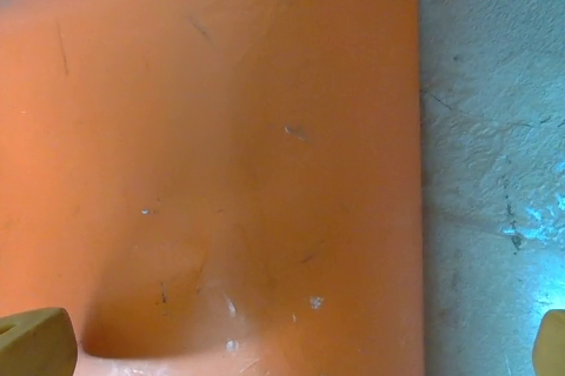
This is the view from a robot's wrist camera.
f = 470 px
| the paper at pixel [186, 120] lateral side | Left |
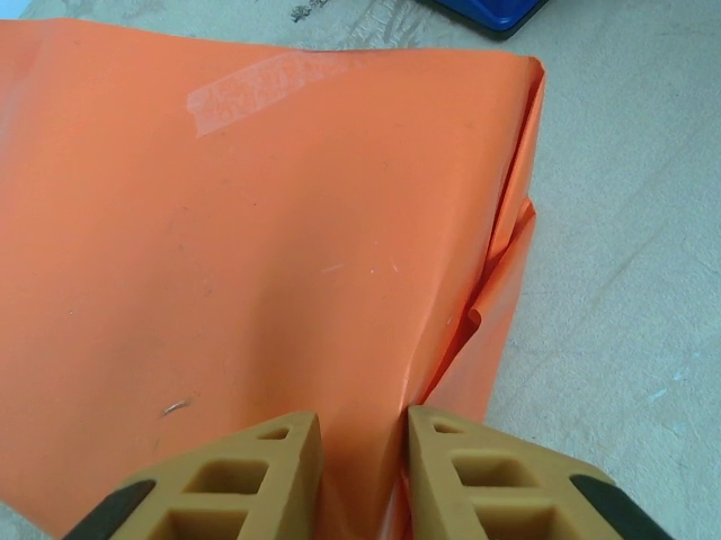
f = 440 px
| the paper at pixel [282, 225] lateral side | Left |
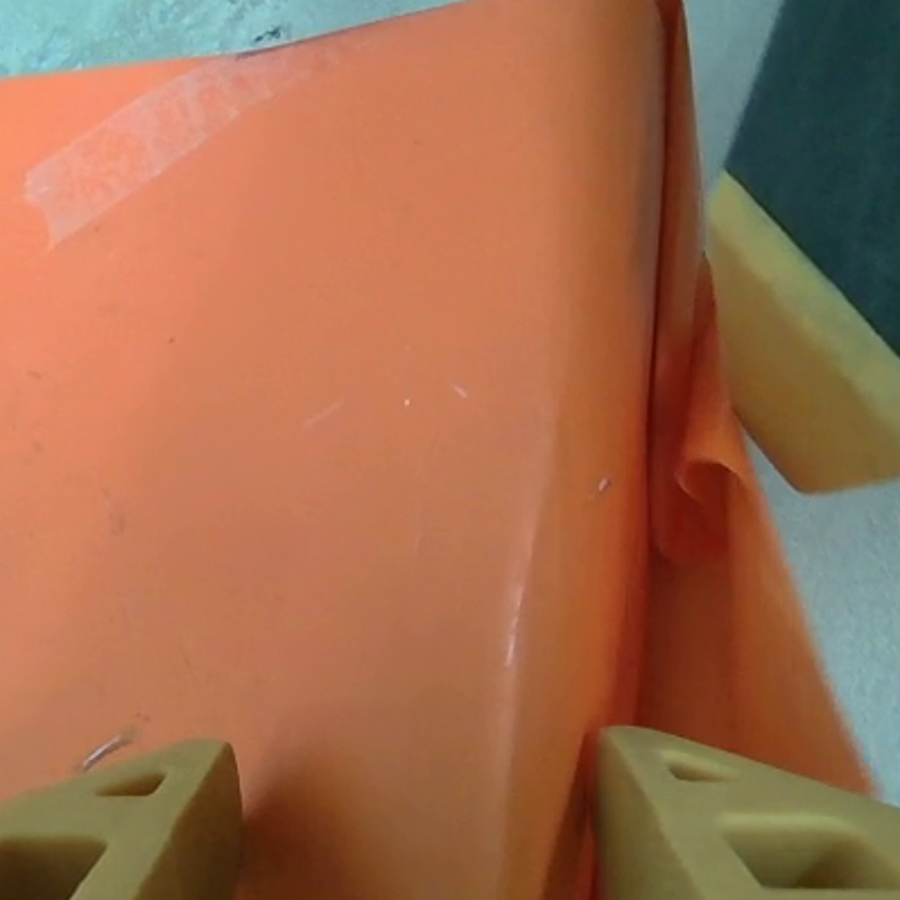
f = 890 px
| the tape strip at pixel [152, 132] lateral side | Left |
